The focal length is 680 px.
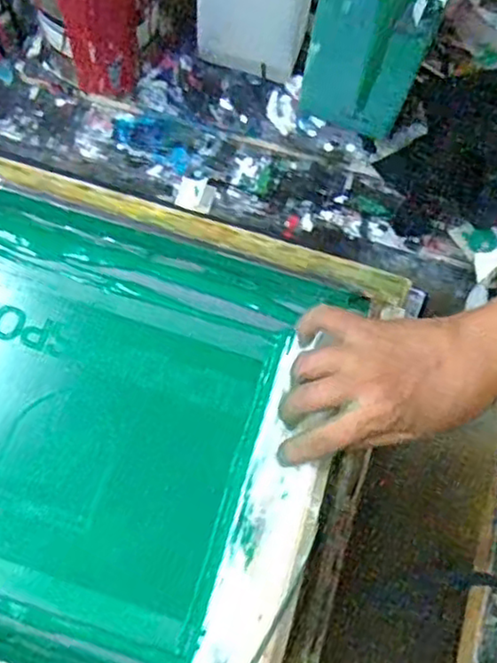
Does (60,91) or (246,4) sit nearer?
(246,4)

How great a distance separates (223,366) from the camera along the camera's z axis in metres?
0.591

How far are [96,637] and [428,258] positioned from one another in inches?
16.82

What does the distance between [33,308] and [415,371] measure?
34.1 cm

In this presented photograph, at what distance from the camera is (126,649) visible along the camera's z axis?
1.671ft

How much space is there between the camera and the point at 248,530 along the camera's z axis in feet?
1.602

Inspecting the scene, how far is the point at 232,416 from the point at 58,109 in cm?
35.1

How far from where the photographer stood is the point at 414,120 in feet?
2.135

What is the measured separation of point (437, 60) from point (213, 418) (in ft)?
1.321

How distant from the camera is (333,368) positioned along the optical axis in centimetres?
45.1

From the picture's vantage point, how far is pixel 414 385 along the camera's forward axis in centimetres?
43.1

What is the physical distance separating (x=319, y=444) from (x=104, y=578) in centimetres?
21.9

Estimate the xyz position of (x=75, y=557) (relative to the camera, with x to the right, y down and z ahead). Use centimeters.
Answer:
(-13.6, 17.8, 53.2)

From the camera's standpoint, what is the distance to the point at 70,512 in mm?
548

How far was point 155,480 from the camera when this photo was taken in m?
0.569

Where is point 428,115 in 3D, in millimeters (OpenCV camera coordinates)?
(172, -207, 653)

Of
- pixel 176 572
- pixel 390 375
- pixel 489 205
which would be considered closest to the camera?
pixel 390 375

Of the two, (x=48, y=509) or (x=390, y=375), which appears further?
(x=48, y=509)

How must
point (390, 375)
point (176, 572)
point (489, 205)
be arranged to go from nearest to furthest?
1. point (390, 375)
2. point (176, 572)
3. point (489, 205)

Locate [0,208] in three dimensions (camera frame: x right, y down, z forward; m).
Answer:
(-0.230, -0.114, 0.615)

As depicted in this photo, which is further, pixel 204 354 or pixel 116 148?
pixel 116 148

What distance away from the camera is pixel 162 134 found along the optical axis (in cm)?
65.3

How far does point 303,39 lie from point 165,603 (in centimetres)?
48.7
